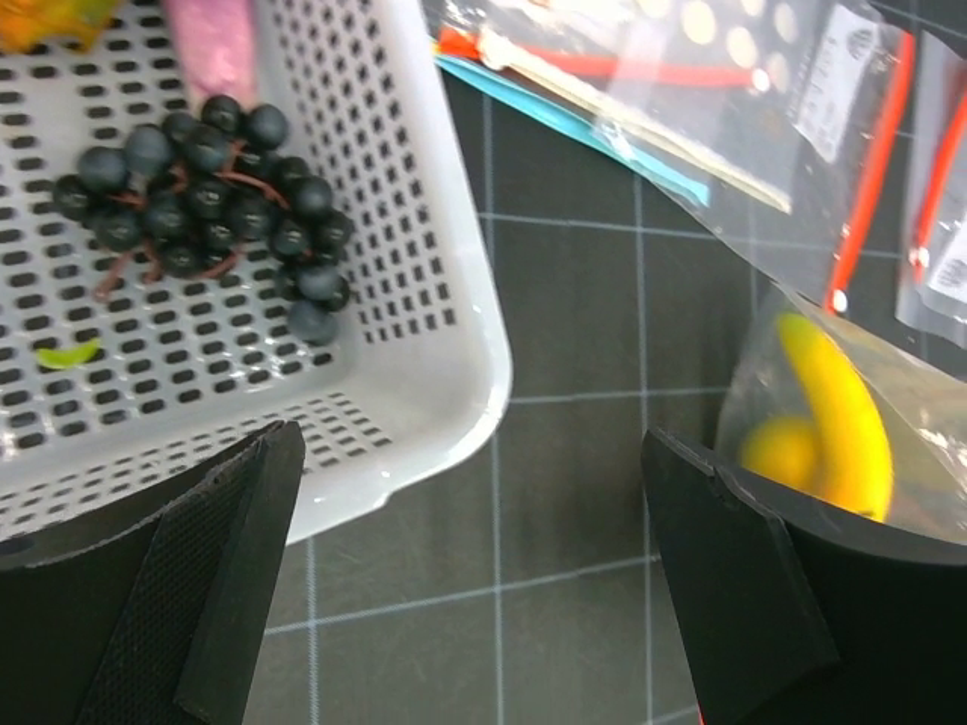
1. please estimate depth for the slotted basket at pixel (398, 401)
25.4 cm
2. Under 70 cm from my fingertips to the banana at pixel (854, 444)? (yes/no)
yes
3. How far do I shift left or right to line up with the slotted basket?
left by 3.3 cm
